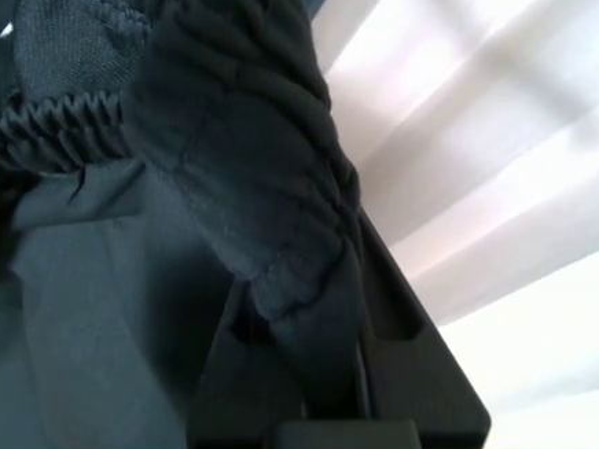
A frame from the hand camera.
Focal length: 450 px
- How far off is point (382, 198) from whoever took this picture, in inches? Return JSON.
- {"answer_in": 26.4}
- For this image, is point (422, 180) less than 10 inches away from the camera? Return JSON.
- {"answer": false}
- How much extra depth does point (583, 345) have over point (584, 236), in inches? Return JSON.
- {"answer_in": 3.6}
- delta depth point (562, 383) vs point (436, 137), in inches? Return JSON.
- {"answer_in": 4.8}
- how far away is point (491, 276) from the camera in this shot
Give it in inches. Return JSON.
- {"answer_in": 25.6}
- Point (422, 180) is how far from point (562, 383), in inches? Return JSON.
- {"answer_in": 15.5}
